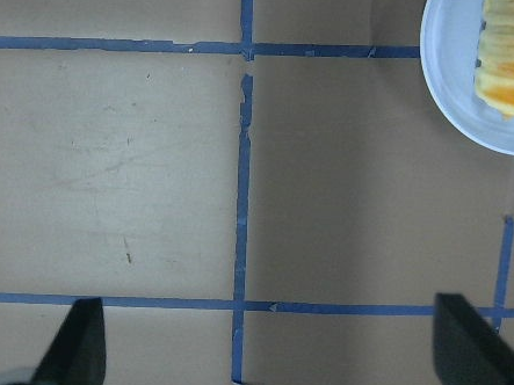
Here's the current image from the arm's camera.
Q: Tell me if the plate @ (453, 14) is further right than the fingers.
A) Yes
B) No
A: A)
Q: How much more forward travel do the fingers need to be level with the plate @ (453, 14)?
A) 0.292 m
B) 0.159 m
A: A)
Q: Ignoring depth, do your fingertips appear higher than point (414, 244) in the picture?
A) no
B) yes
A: A)
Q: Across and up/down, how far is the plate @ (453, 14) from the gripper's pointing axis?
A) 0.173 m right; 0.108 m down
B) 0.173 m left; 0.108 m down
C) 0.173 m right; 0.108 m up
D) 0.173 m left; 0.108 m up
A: C)
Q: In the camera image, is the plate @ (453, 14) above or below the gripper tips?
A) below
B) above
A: B)
